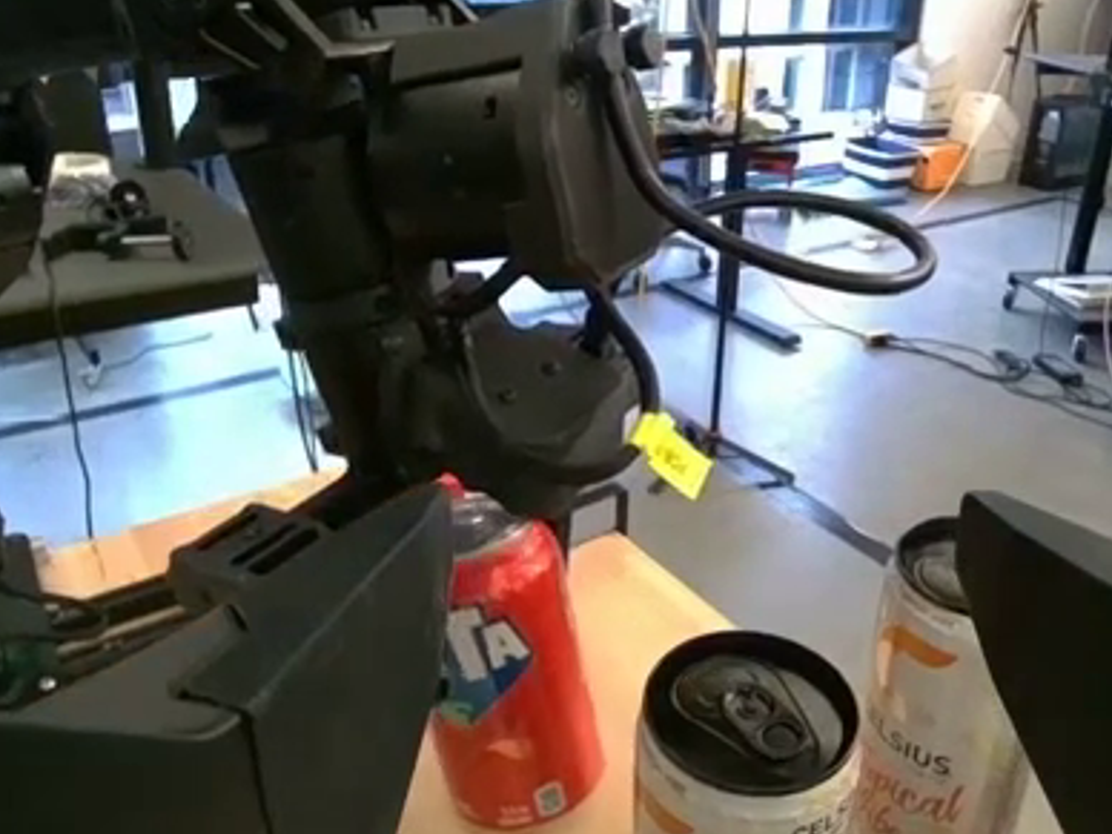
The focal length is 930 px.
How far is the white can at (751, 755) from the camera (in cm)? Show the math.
Real size ≈ 5.3 cm
Opposite edges: (637, 755), (855, 755)
Apparent size = 855 - 637 = 218 px
Distance = focal length * real size / apparent size = 930 * 5.3 / 218 = 22.6 cm
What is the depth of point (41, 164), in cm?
41.8
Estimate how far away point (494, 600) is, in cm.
32.5
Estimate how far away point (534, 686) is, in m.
0.345
